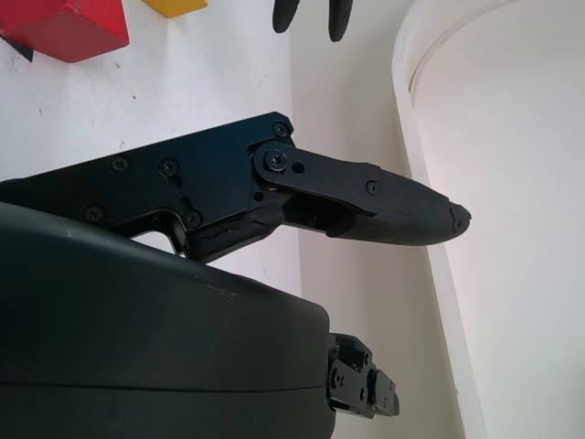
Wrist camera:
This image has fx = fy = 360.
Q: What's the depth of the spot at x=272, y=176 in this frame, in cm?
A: 8.5 cm.
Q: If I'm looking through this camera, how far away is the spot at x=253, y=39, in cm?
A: 66.5 cm.
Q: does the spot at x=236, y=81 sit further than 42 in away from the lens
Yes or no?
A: No.
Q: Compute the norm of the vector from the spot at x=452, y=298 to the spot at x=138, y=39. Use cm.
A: 48.4 cm.
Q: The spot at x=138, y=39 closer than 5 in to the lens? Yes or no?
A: No.
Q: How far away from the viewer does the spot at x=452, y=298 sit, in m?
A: 0.499 m.
